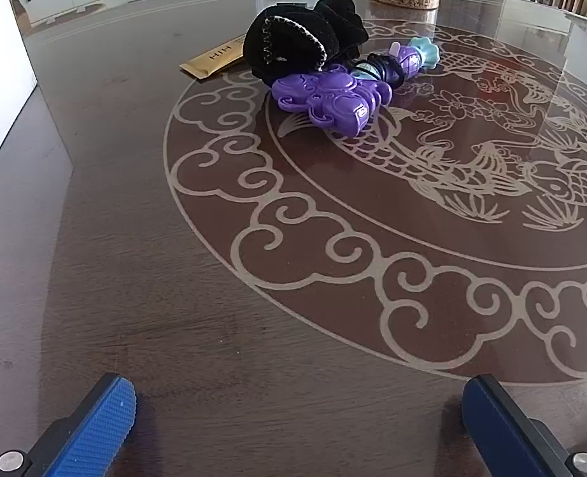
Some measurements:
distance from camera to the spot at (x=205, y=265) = 0.142 metres.
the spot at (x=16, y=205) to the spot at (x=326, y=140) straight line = 0.164 metres.
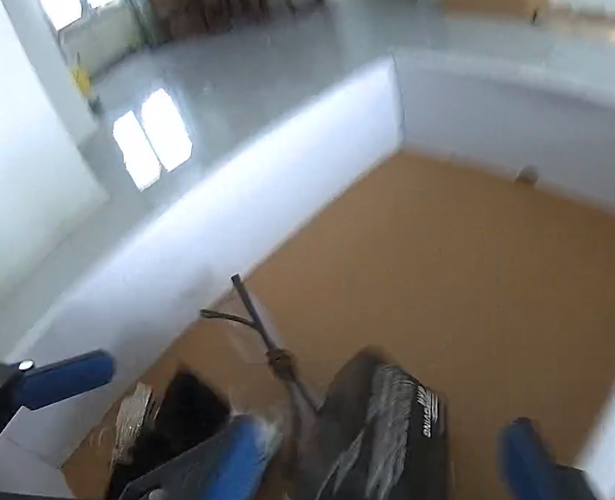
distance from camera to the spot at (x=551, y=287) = 0.279 metres.
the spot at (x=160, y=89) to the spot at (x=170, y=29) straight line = 1.377 metres.
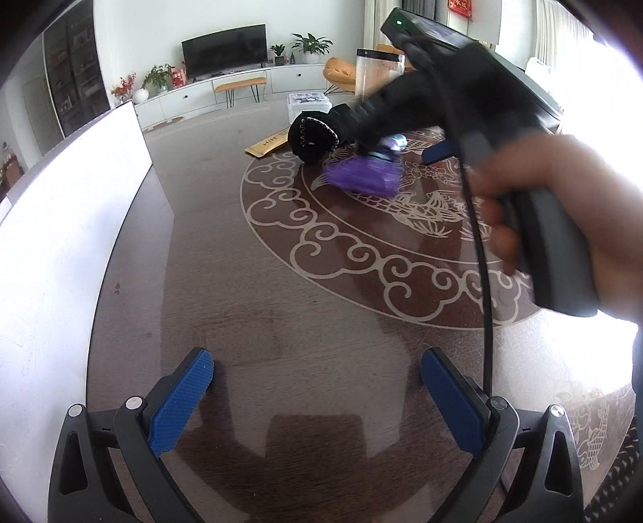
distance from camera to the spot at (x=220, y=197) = 0.191 metres.
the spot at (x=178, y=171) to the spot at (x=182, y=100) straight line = 2.604 metres.
